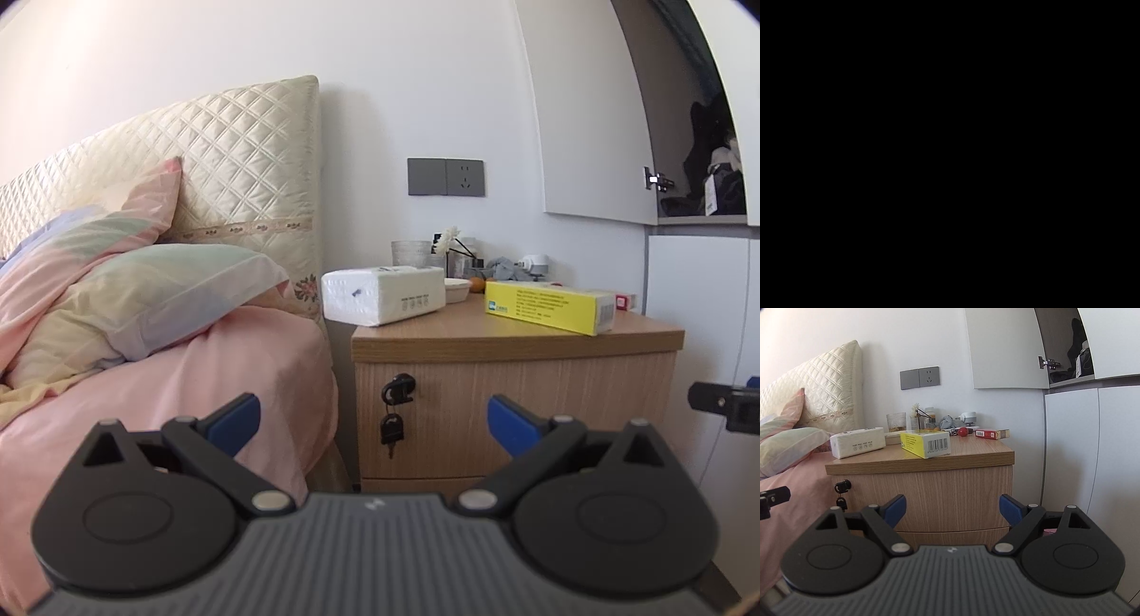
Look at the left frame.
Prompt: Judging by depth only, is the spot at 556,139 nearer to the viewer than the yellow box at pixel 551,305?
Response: No.

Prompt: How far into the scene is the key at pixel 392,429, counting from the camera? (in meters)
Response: Approximately 0.330m.

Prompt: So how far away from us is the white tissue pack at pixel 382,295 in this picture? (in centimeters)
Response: Approximately 35.9cm.

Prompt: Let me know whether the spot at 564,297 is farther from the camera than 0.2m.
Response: Yes.

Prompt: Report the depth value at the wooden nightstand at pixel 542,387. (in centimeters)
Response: Approximately 33.2cm.

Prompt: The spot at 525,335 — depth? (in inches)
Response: Approximately 12.5in.

